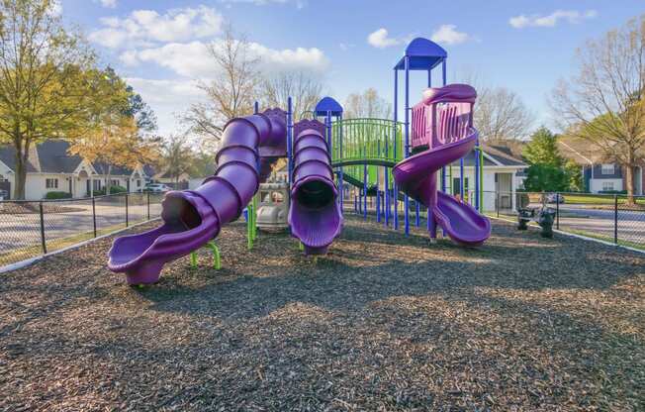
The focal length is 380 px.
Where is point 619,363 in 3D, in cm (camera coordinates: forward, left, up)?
(330, -256, -136)

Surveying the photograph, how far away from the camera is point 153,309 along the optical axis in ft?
16.5

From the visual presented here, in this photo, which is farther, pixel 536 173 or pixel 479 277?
pixel 536 173

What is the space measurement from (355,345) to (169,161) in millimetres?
56775

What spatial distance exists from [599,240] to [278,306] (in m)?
9.77

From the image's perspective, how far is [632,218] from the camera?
18.2 metres

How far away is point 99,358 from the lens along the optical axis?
3.55m

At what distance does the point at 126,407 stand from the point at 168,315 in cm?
207

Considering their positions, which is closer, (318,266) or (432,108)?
(318,266)

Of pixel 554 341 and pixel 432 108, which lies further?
pixel 432 108

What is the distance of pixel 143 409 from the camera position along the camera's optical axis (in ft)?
8.94

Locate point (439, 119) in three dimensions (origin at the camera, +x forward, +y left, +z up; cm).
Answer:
(955, -292, 216)

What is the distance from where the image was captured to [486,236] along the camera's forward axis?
9062 millimetres

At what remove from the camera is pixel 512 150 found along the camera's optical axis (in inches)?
1636

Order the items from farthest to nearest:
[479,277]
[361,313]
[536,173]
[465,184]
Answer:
[536,173] → [465,184] → [479,277] → [361,313]

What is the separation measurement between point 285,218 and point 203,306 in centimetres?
721

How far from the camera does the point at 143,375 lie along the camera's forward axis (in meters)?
3.20

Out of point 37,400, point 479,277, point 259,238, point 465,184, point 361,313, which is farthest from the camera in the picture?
point 465,184

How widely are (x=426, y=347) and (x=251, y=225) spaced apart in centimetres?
679

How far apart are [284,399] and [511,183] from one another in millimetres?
23400

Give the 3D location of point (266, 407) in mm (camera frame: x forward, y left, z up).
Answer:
(2717, 396, -1427)

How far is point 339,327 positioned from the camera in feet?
13.6

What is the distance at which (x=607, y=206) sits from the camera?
26.6 metres
